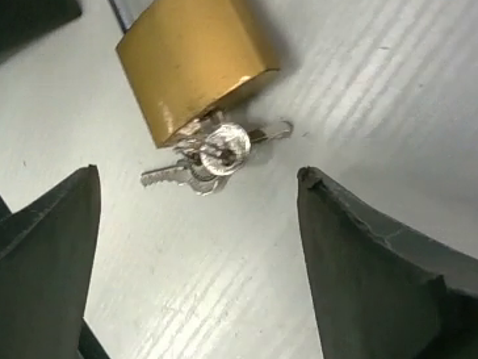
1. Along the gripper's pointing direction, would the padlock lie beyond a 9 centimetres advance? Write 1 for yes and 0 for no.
0
